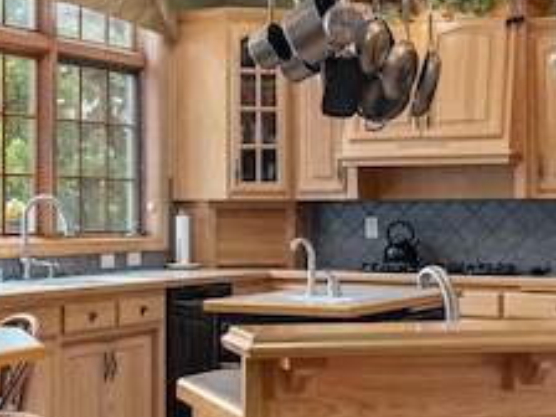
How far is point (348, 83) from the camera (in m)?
4.719
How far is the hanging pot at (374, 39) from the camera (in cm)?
455.5
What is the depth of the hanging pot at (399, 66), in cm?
473.0
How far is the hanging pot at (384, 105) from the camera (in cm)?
476.2
